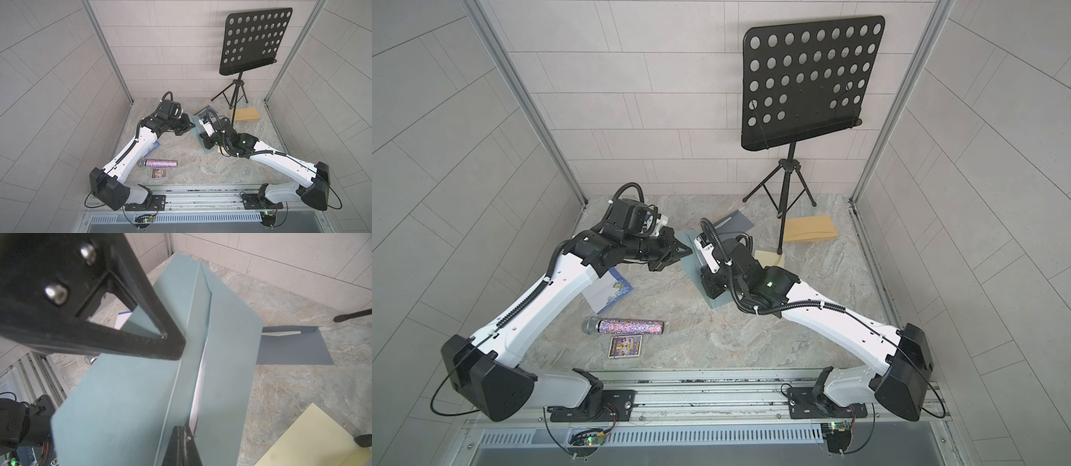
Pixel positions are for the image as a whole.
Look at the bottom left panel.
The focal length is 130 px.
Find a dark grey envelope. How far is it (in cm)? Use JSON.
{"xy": [291, 348], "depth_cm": 36.3}
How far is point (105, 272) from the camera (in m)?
0.069
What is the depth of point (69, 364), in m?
0.442
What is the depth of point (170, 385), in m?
0.091
